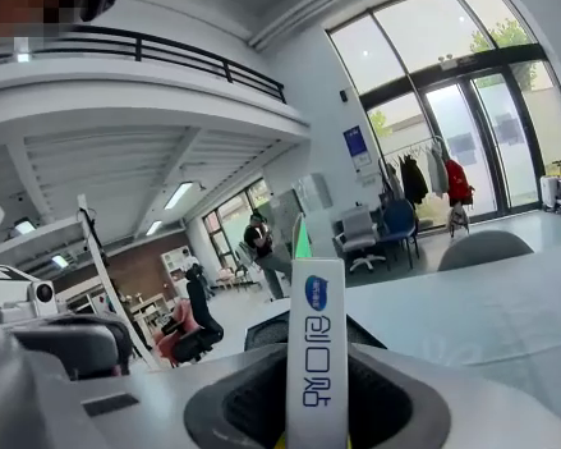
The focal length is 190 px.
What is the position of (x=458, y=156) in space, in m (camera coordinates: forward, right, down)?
(2.231, 2.722, -1.187)

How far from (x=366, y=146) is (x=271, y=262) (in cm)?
246.4

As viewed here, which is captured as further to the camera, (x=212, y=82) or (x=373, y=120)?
(x=373, y=120)

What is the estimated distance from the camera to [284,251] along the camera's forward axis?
3841 mm

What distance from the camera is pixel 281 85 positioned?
3.470 m

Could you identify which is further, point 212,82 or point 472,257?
point 212,82

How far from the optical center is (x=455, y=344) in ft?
0.697

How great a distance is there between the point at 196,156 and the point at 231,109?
126.6 centimetres

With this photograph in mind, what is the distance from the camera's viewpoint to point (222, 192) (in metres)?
5.011

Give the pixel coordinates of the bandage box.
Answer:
[320, 393]

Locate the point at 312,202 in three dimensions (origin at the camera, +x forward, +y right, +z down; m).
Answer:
(3.333, 0.546, -0.384)

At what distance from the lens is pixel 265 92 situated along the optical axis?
316.0cm

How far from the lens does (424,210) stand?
2741 millimetres

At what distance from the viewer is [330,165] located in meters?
3.286

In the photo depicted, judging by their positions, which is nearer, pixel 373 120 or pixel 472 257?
pixel 472 257

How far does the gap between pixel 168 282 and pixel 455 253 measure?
6745 millimetres

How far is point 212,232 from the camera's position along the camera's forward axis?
18.679 feet

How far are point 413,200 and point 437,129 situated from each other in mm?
1258
